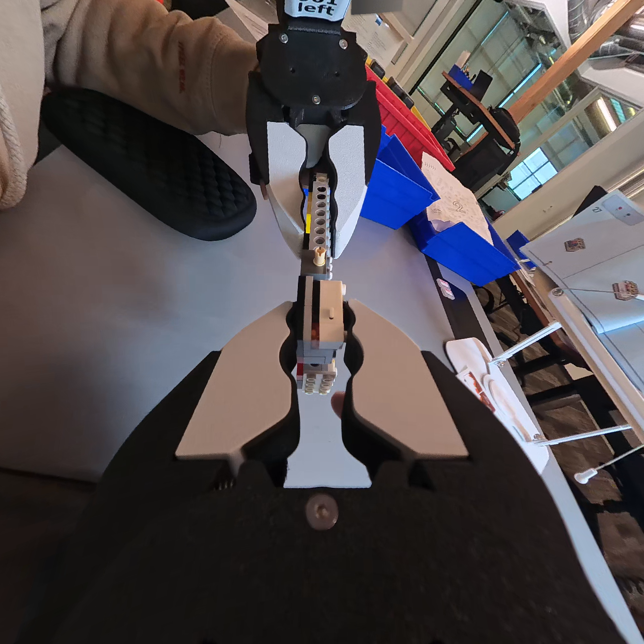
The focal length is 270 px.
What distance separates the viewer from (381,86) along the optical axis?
0.814 metres

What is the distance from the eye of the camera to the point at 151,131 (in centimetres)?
27.2

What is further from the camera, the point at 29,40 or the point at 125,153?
the point at 125,153

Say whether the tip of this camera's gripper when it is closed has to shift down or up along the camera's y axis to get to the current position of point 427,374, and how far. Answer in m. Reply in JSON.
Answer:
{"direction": "down", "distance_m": 0.025}

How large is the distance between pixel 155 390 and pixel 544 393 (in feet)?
7.046

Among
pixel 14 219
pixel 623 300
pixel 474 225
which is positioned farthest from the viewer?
pixel 474 225

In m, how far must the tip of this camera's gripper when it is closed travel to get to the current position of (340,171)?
0.110

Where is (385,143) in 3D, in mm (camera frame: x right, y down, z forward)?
(146, -407, 616)

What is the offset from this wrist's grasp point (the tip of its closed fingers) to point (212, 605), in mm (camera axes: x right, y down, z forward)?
(-16, 50, -105)

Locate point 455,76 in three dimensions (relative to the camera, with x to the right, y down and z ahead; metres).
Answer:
(1.487, -2.736, 3.012)

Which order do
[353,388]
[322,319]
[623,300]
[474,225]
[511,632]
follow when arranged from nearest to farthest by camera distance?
[511,632] → [353,388] → [322,319] → [623,300] → [474,225]

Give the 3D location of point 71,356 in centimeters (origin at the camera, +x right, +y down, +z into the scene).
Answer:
(-14.8, 2.0, 15.9)

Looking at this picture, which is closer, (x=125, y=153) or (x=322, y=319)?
(x=322, y=319)

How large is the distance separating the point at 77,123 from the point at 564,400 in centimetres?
231.4

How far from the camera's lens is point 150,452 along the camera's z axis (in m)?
0.063

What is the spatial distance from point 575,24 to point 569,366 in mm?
4695

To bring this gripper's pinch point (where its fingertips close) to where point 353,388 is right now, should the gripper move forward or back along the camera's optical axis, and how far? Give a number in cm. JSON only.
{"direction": "back", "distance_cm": 6.4}

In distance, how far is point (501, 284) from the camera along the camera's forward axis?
1827mm

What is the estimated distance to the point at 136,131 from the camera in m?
0.260

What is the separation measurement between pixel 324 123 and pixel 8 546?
283mm

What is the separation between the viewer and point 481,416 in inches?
2.82

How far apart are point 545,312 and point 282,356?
1948 mm

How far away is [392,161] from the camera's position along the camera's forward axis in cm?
61.4

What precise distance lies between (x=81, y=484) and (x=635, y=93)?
6130mm

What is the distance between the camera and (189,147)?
0.294 meters

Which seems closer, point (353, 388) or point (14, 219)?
point (353, 388)

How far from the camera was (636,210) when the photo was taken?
0.355 meters
